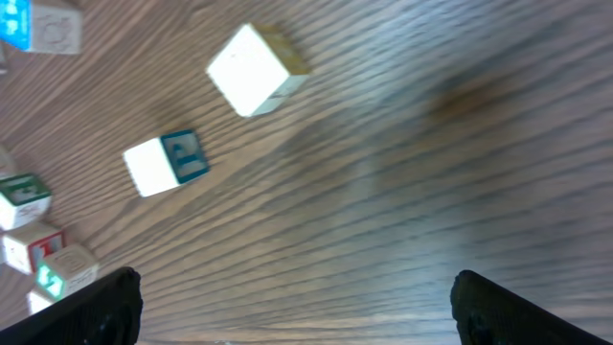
> Someone told to hand over the left one of the whitish cube at pixel (167, 161) and the green-bordered cube at pixel (24, 192), as seen in this photo, gives the whitish cube at pixel (167, 161). Was that wrong? Answer in JSON.
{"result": "yes"}
> Should someone who says the green-bordered cube at pixel (24, 192) appears left of the gripper in the wrist camera view be corrected? Answer in JSON.
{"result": "no"}
> Moving the green-bordered cube at pixel (24, 192) and the whitish cube at pixel (167, 161) only sideways so that one eclipses the other as seen from the camera, which does the eclipsing, the green-bordered cube at pixel (24, 192) or the whitish cube at pixel (167, 161)? Answer in JSON.
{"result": "the whitish cube"}
> If the gripper traveled in a straight line from the camera to each object, which trip would be longer, the whitish cube at pixel (167, 161) or the green-bordered cube at pixel (24, 192)? Answer in JSON.
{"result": "the green-bordered cube"}
